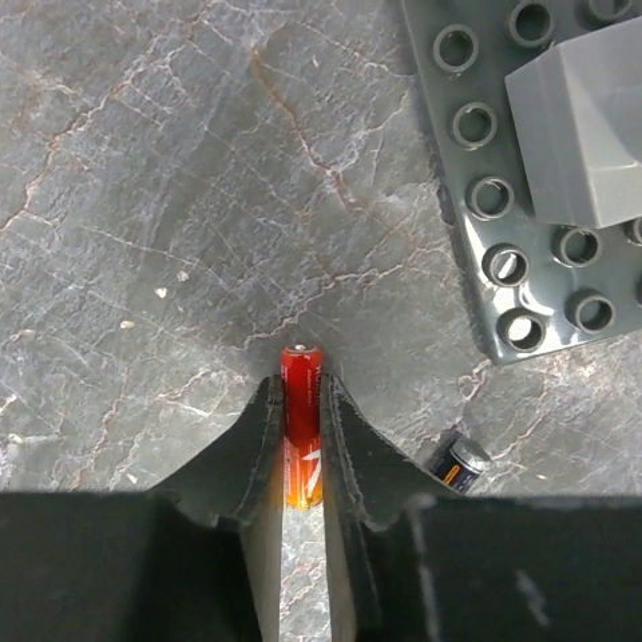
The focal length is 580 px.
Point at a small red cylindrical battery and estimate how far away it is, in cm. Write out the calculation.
Location: (301, 357)
Endpoints: (301, 345), (301, 508)
Size in the image = 508 - 345 = 163 px
Actual size ≈ 4.4 cm
Depth = focal length × actual size / size in the image = 580 × 4.4 / 163 = 15.7 cm
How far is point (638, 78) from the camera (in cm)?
9.4
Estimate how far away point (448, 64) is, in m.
0.124
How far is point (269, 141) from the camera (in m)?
0.140
